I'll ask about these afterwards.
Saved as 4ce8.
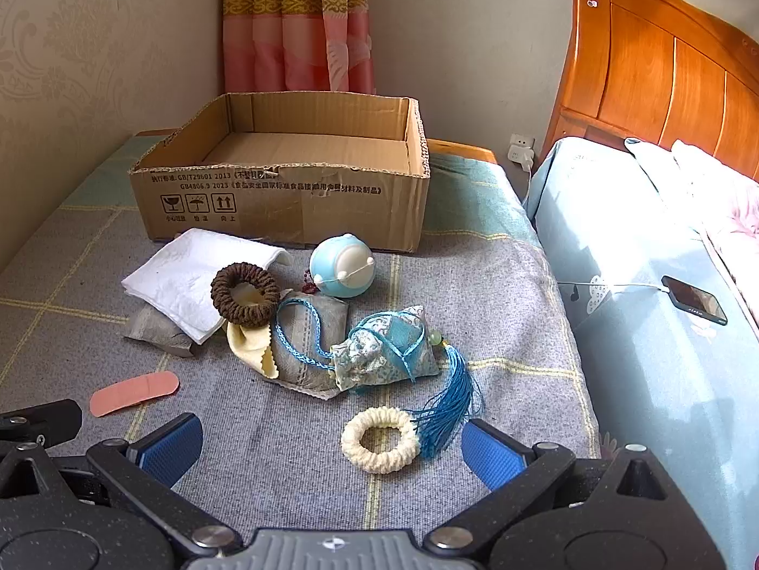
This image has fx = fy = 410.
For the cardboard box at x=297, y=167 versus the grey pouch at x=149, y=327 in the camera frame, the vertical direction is up.
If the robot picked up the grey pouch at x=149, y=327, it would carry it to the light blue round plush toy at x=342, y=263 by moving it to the right in the frame.
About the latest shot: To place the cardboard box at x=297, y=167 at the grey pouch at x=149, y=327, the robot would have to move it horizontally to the left in the image.
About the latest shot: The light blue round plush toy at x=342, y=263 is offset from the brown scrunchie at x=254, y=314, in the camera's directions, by 5.5 cm to the right, 3.6 cm up and 2.4 cm forward.
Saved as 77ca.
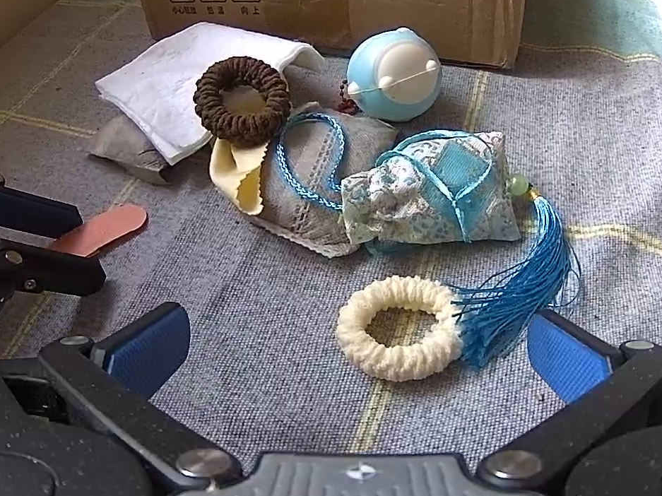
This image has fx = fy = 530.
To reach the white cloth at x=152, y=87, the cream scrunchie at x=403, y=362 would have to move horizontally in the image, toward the left.
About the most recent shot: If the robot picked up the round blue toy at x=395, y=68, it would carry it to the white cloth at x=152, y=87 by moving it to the left in the frame.
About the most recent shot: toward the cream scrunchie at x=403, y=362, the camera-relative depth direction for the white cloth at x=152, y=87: closer
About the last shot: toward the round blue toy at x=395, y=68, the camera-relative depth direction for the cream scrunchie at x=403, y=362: farther
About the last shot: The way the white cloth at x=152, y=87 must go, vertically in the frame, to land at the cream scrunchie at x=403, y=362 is down.
